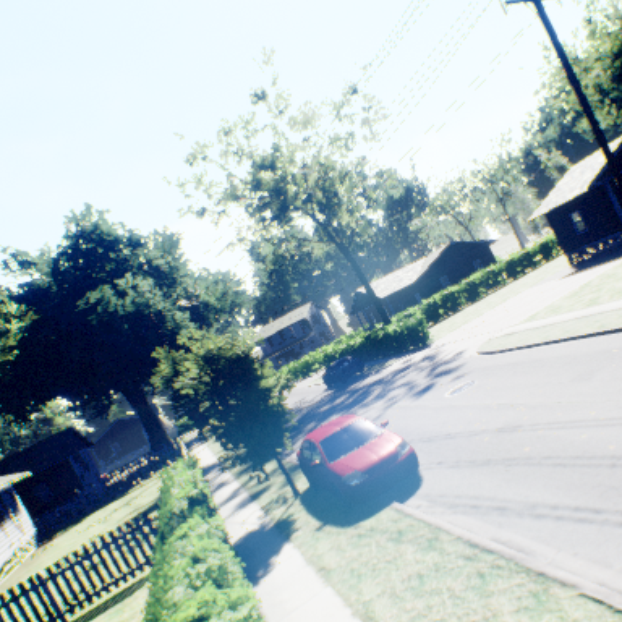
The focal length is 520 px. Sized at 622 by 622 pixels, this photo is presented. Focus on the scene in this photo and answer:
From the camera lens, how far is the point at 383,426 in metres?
12.8

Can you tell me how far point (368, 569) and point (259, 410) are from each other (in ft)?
19.8

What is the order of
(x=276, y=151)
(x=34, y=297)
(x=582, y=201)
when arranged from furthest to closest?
1. (x=34, y=297)
2. (x=276, y=151)
3. (x=582, y=201)

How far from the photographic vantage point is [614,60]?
163 ft

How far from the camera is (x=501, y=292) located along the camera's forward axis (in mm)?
44989

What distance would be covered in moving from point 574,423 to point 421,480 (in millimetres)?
3474

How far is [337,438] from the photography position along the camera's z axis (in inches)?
498

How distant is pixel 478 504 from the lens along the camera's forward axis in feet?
28.1

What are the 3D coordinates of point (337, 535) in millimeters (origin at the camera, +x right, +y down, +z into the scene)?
(586, 4578, 10277)

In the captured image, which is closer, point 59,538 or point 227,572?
point 227,572

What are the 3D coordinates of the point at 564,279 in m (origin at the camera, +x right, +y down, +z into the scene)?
(16.40, -1.98, 31.65)

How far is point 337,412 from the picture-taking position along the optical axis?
1034 inches

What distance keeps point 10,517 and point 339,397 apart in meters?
21.0

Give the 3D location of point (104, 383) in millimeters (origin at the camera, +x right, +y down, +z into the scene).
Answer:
(-19360, 7158, 52462)

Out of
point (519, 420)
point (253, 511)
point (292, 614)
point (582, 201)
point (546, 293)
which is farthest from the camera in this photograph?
point (582, 201)

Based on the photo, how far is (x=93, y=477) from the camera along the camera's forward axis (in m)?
48.5

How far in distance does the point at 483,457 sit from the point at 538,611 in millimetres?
5387

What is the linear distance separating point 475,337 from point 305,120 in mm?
22465

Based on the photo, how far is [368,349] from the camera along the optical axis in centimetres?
4312

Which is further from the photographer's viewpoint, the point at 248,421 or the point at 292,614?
the point at 248,421

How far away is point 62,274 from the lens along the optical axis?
185 feet

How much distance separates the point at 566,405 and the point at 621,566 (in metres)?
5.93

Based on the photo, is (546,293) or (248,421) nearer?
(248,421)
